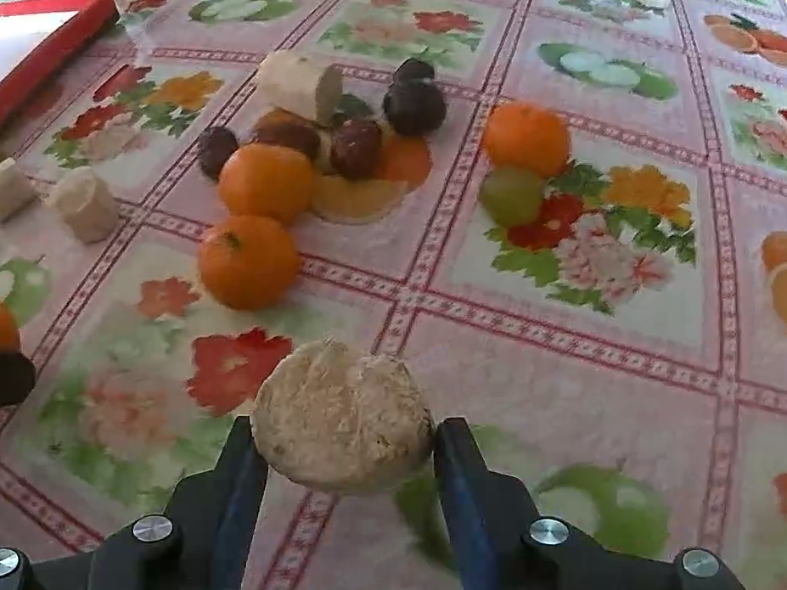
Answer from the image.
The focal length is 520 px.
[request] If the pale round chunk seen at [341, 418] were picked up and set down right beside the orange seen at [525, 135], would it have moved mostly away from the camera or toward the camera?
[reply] away from the camera
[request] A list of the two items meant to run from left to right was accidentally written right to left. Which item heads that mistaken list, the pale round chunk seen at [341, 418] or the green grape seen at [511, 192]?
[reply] the green grape
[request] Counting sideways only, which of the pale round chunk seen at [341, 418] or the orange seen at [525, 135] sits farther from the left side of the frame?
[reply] the orange
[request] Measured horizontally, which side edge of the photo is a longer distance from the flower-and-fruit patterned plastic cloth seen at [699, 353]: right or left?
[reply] left
